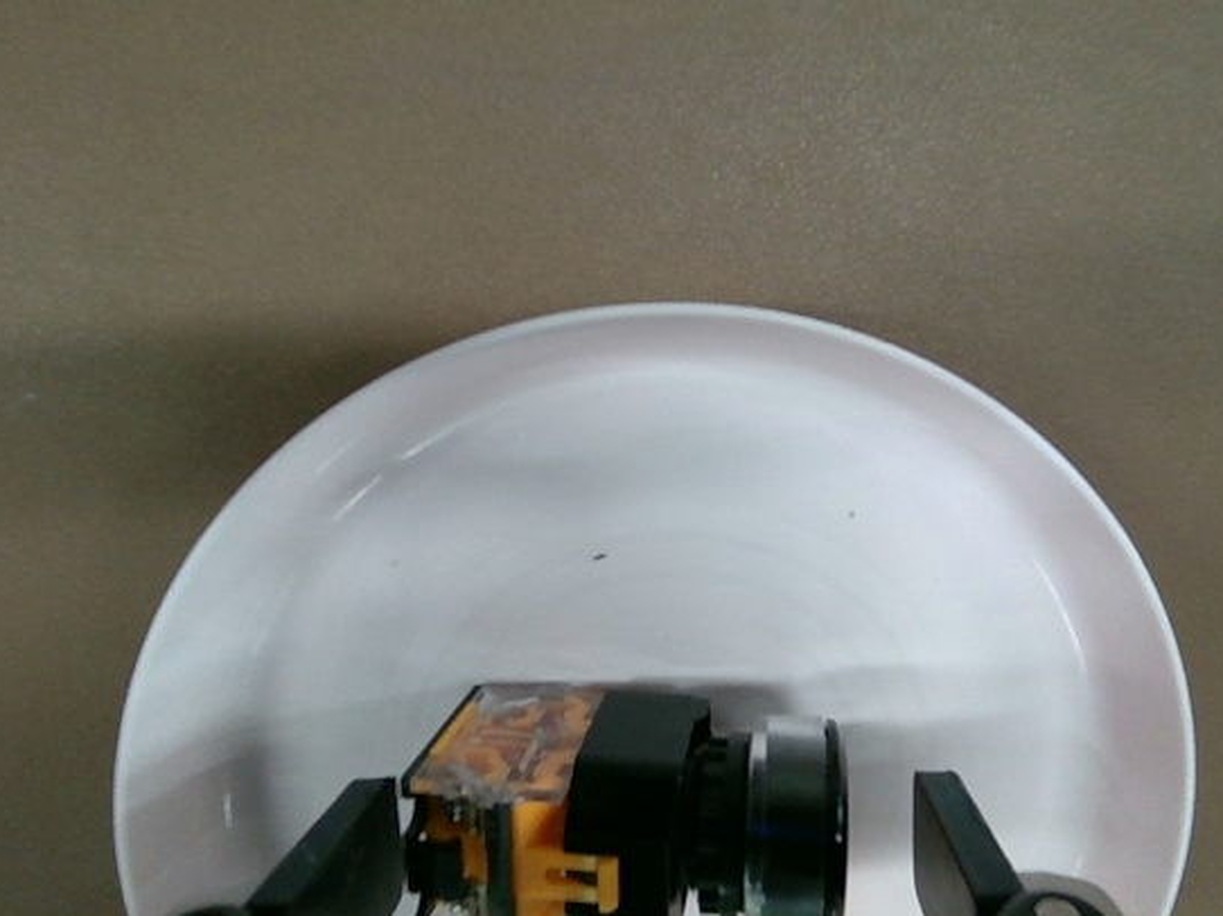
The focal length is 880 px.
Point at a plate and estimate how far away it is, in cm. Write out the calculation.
Position in the image: (761, 513)
Edge pixels: (159, 615), (1169, 630)
Apparent span = sqrt((1169 - 159)^2 + (630 - 615)^2) = 1010 px
Physical span ≈ 16.5 cm
Depth = focal length * physical span / apparent span = 880 * 16.5 / 1010 = 14.4 cm
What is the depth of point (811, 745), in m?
0.138
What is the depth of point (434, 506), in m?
0.150
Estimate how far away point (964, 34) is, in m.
0.145
